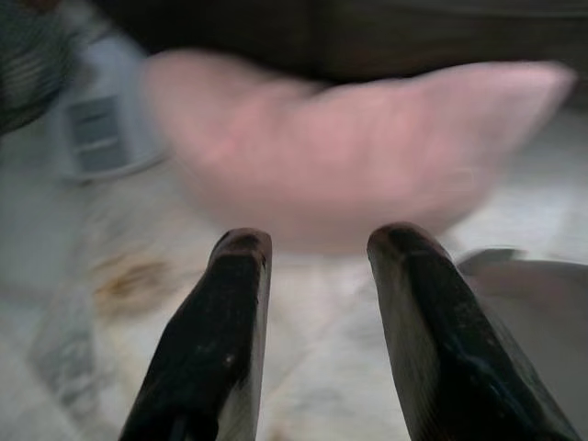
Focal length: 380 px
The surface at x=24, y=176 lies at roughly 34.7 in from the camera.
The surface at x=404, y=261 has a depth from the camera of 2.9 in.
The depth of the surface at x=233, y=233 is 3.4 in.
From where the picture was taken, the surface at x=448, y=265 is about 2.8 in away.
From the look of it, the surface at x=139, y=212 is 33.0 in from the camera.
